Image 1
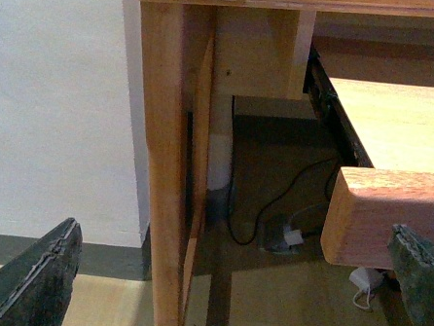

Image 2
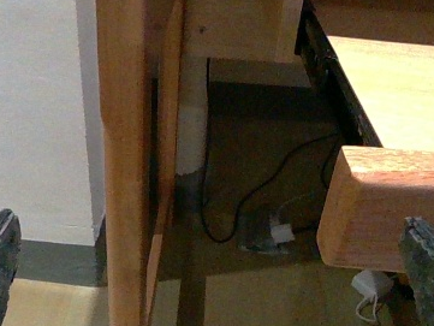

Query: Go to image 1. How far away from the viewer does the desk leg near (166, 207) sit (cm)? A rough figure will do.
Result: 43
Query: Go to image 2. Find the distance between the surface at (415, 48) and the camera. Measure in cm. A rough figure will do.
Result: 33
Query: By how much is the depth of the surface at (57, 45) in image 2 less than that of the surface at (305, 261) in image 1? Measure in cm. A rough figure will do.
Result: 43
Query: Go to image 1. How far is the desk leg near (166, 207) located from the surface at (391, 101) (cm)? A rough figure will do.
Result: 25
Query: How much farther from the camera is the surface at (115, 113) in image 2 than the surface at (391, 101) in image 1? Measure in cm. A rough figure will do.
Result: 8
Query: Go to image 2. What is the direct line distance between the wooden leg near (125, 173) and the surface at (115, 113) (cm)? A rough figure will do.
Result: 6
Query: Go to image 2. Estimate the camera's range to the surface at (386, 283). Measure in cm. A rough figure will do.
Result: 108
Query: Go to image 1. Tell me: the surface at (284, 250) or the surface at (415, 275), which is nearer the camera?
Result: surface at (415, 275)
